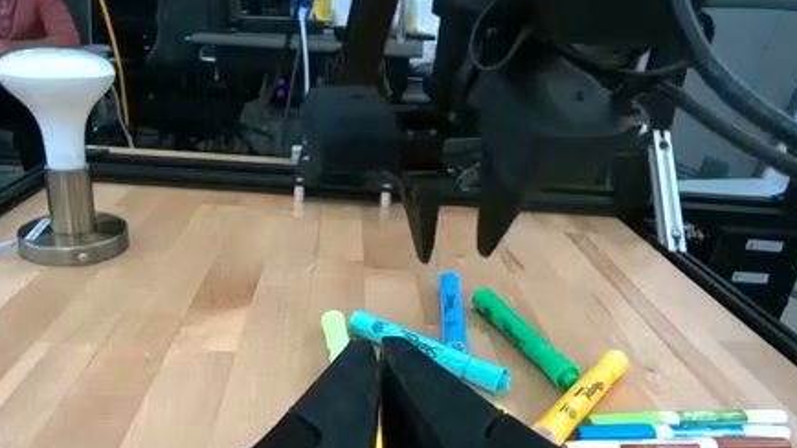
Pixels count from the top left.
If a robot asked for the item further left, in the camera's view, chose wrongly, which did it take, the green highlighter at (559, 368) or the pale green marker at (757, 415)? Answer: the pale green marker
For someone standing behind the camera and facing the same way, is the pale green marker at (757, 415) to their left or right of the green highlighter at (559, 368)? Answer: right
